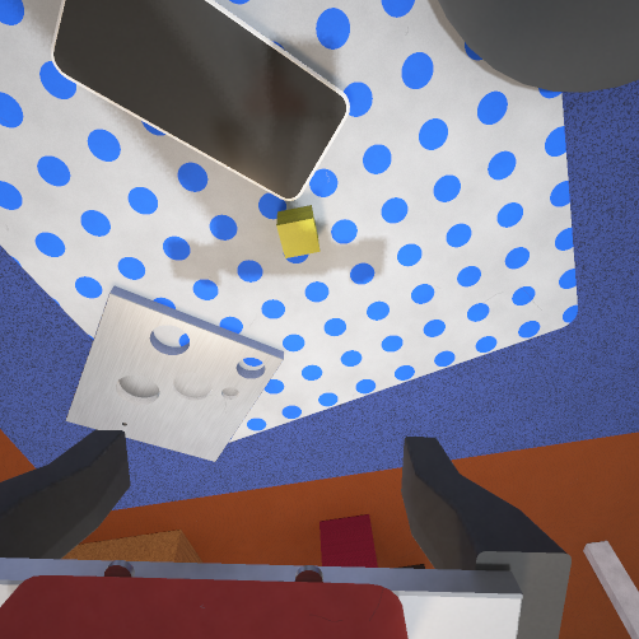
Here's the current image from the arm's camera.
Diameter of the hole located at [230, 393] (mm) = 14 mm
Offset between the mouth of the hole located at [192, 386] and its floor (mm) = 3 mm
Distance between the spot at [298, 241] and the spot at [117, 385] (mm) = 201 mm
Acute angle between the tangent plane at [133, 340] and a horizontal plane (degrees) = 0°
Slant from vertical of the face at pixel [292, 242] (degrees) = 90°
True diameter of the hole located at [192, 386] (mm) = 31 mm
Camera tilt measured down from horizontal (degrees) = 54°
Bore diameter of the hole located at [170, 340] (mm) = 29 mm
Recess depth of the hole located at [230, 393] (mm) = 4 mm
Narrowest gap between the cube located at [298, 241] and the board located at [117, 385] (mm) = 86 mm
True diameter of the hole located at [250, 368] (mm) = 23 mm
